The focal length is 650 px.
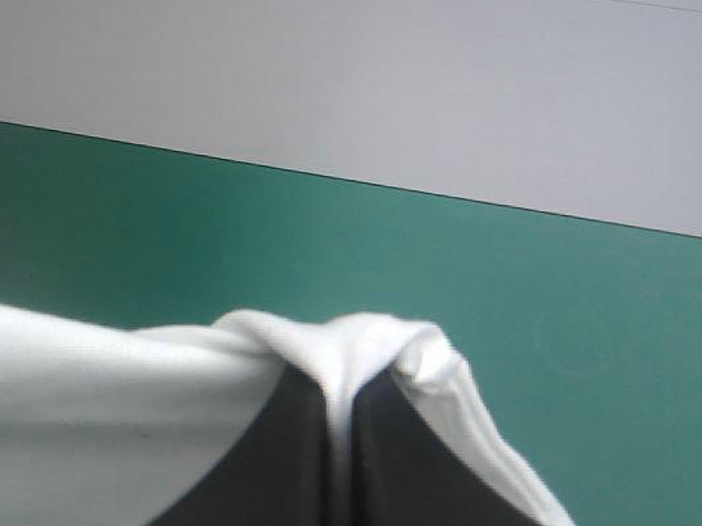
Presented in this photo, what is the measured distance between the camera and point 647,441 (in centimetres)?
50.9

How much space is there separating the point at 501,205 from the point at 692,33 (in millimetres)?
372

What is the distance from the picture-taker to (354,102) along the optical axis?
666mm

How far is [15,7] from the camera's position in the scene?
2.295 ft

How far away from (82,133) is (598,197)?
50.0cm

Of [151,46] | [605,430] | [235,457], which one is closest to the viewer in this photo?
[235,457]

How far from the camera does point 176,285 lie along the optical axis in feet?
1.778

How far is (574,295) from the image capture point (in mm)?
574

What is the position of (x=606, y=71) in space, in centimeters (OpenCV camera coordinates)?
(28.4, -21.3, 72.4)

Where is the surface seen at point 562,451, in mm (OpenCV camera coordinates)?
(155, 138, 499)

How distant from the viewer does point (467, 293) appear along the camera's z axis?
565 mm

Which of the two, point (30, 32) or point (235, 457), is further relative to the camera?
point (30, 32)

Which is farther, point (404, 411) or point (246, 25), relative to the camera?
point (246, 25)

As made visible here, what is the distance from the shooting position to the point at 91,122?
61.8cm

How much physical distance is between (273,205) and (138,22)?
0.950 feet

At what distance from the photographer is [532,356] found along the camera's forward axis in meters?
0.538

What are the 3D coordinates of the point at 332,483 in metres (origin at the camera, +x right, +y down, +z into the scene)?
(-0.003, 0.035, 0.107)

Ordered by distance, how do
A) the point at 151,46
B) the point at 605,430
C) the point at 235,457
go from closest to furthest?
the point at 235,457, the point at 605,430, the point at 151,46

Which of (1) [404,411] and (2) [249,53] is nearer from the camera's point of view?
(1) [404,411]

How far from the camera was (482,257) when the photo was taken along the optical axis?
0.587m

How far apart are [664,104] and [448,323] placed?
1.223 ft

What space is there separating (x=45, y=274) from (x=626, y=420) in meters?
0.477

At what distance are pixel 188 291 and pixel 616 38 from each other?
1.870ft
